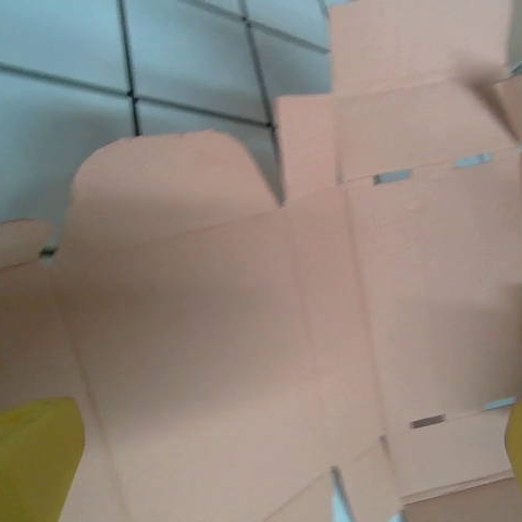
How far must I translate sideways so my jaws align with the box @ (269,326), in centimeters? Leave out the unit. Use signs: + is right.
-1.1

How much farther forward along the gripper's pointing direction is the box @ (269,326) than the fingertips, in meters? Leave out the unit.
0.100

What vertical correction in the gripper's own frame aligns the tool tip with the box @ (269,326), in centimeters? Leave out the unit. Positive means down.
4.5

